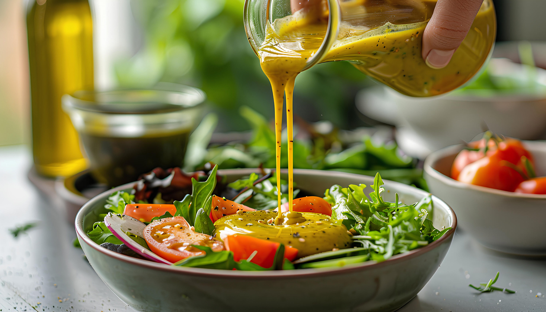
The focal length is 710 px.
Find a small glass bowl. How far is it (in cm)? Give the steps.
Location: (134, 129)
Endpoints: (79, 138), (201, 116)
Size in pixels = √((201 - 79)² + (138 - 116)²) = 124 px
Real size ≈ 9.1 cm
Distance from the camera = focal length · real size / size in pixels = 710 · 9.1 / 124 = 52.1 cm
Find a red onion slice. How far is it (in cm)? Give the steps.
Location: (132, 228)
Endpoints: (108, 213), (170, 264)
Size in pixels = √((170 - 108)² + (264 - 213)²) = 80 px
Real size ≈ 4.1 cm
Distance from the camera = focal length · real size / size in pixels = 710 · 4.1 / 80 = 36.4 cm
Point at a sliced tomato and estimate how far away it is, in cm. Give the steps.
Location: (177, 239)
Endpoints: (143, 234), (223, 247)
Size in pixels = √((223 - 143)² + (247 - 234)²) = 81 px
Real size ≈ 4.2 cm
Distance from the camera = focal length · real size / size in pixels = 710 · 4.2 / 81 = 36.8 cm
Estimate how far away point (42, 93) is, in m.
0.606
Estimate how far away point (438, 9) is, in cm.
38.4
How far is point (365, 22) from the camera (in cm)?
37.0
